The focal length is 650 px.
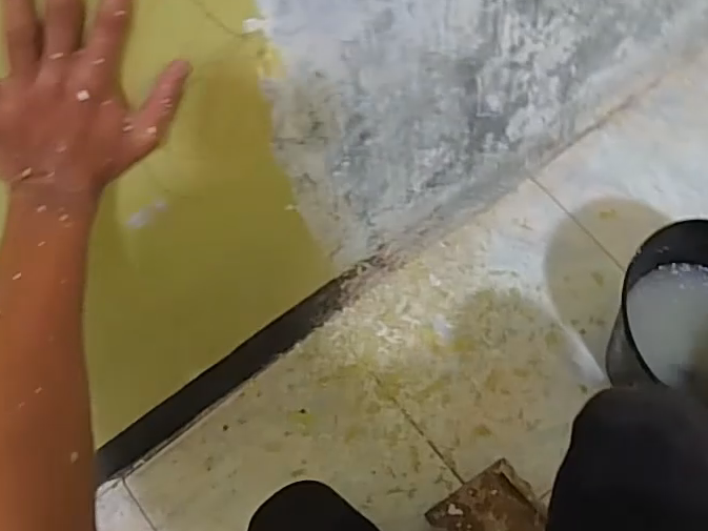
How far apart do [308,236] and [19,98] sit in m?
0.428

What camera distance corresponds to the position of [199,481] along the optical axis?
0.868 meters

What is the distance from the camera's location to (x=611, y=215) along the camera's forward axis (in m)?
0.957

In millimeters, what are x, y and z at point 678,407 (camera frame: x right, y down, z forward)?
(256, 109, 455)

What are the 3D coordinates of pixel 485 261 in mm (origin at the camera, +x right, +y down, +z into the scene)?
(196, -6, 954)

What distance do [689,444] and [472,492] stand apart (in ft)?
1.352

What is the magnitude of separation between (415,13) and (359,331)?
0.510 meters

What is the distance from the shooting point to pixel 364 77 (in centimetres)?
55.9

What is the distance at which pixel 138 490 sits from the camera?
0.873 m

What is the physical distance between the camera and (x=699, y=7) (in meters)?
0.916

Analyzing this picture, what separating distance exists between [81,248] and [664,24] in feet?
2.987

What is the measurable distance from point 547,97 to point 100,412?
2.308ft

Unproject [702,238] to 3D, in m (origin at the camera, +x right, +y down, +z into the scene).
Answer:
(0.435, -0.039, 0.725)

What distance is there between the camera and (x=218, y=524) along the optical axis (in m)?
0.847

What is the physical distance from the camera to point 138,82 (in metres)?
0.397

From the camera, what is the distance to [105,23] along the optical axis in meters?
0.327

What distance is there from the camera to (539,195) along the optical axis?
3.255 ft
